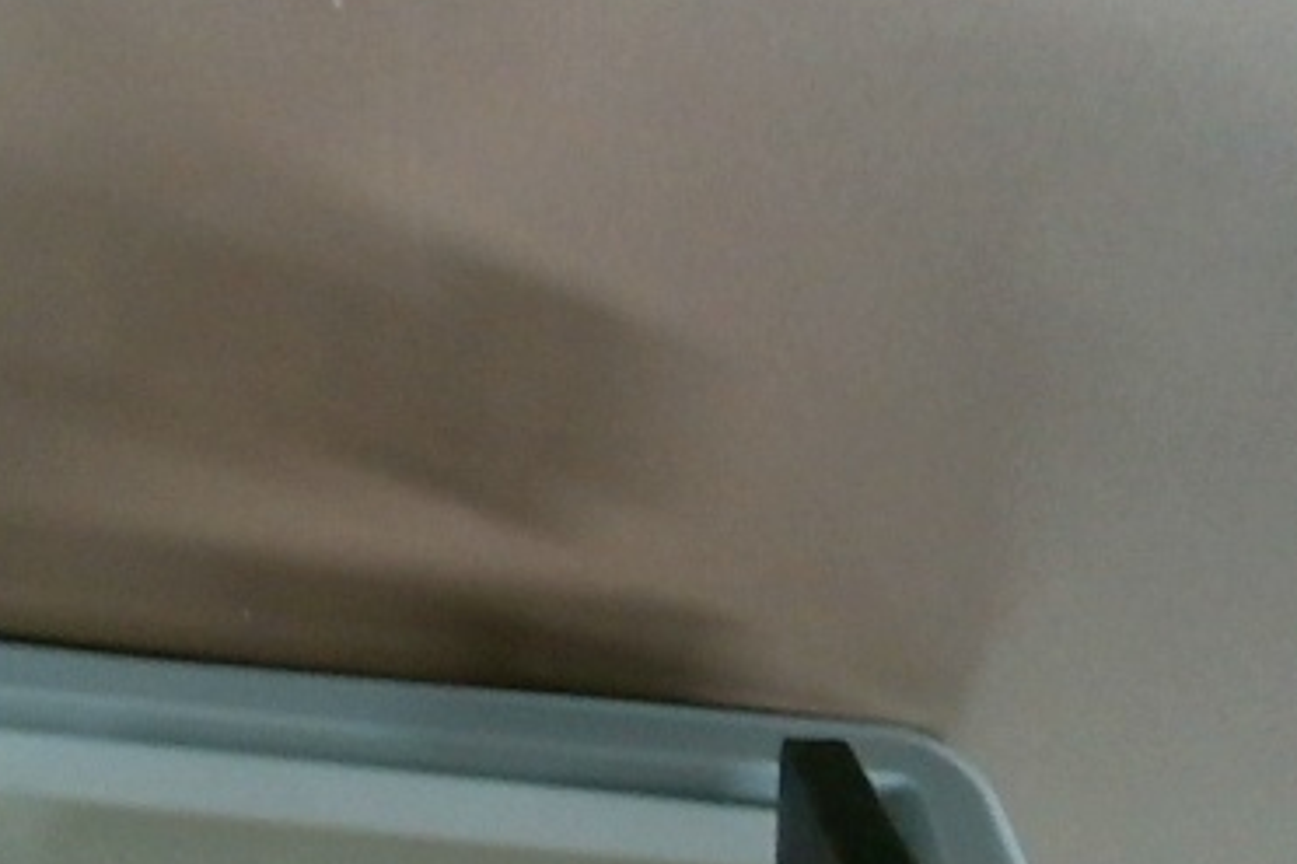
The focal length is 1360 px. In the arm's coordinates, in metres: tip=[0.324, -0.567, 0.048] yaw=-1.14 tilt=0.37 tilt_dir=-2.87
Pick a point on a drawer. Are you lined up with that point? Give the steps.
Drawer: at (386, 792)
Where the gripper would land: (421, 528)
Offset right in the picture ≈ -0.005 m
Offset up in the picture ≈ -0.037 m
Picture right, in the arm's axes = (cos(yaw), sin(yaw)) = (cos(-1.14), sin(-1.14)) = (0.418, -0.909)
Picture up, in the arm's axes = (-sin(yaw), cos(yaw)) = (0.909, 0.418)
Move = offset right × picture right + offset up × picture up = -0.005 × (0.418, -0.909) + (-0.037) × (0.909, 0.418) = (-0.036, -0.011) m
Goal = tip + move = (0.324, -0.567) + (-0.036, -0.011) = (0.288, -0.578) m
Length of the move = √((-0.036)² + (-0.011)²) = 0.038 m
Lined up (within 0.02 m)? 0.038 ≥ 0.02, so no
